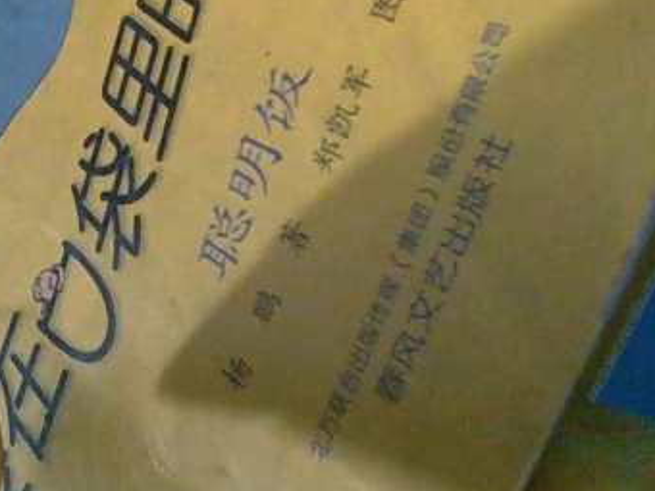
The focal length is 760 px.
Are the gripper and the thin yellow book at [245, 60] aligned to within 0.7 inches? no
